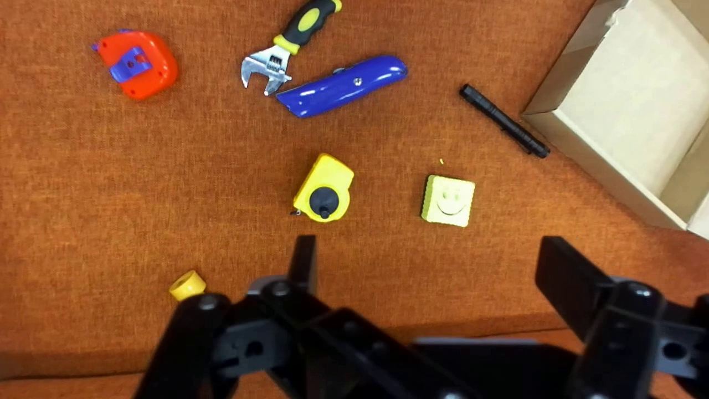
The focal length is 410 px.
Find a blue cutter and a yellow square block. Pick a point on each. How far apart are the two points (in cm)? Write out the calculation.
Blue cutter: at (343, 86), depth ~ 40.8 cm
Yellow square block: at (448, 200), depth ~ 44.6 cm
Difference in the image plane ~ 16.2 cm
Depth difference = 44.6 - 40.8 = 3.8 cm
Total distance = sqrt(difference in the image plane**2 + depth difference**2) = sqrt(16.2**2 + 3.8**2) = 16.6 cm
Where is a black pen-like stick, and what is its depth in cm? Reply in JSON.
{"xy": [504, 120], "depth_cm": 45.6}
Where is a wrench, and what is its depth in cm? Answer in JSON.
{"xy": [285, 47], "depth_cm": 39.5}
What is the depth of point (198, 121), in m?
0.40
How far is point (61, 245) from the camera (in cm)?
38.4
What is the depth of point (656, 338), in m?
0.09
